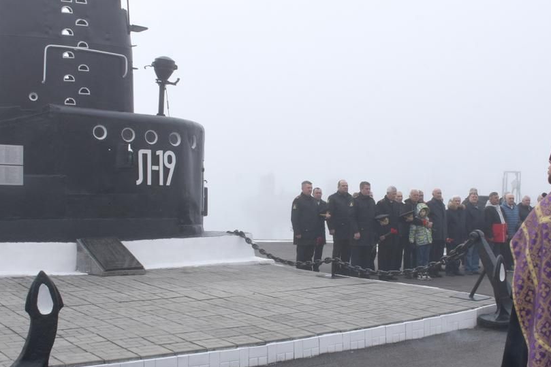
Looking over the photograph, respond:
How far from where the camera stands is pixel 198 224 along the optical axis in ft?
36.8

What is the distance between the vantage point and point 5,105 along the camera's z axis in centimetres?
994

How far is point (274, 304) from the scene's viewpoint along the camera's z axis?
7.49 m

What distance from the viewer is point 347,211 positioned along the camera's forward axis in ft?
36.9

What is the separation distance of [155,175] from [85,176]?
41.7 inches

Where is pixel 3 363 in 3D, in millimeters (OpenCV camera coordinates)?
(-1850, 1222, 4783)

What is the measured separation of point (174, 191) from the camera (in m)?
10.6

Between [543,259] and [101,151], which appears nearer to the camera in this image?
[543,259]

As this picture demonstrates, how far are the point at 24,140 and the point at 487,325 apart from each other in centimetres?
619

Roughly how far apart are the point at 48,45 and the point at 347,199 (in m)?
5.00

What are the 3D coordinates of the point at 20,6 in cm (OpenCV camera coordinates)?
(-355, -246, 1001)

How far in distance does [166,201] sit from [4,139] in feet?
7.97

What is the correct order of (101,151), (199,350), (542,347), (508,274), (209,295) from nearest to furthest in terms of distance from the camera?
1. (542,347)
2. (199,350)
3. (209,295)
4. (101,151)
5. (508,274)

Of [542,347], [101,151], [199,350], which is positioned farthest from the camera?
[101,151]

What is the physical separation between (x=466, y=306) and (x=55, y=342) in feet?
14.1

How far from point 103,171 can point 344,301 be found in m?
4.04

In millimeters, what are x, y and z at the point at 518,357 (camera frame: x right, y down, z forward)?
(1540, 1100, 4432)

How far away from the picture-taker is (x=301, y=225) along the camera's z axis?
11.6 meters

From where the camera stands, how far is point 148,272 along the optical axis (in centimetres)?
970

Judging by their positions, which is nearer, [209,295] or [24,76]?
[209,295]

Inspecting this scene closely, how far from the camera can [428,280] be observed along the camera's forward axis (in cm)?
1190

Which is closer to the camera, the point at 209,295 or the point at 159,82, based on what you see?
the point at 209,295

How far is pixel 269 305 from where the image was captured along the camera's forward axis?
7392mm
